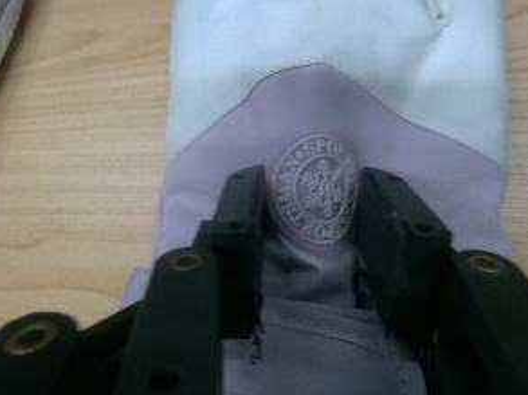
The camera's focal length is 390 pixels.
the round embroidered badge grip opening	2.0 cm
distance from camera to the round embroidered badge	9.0 cm
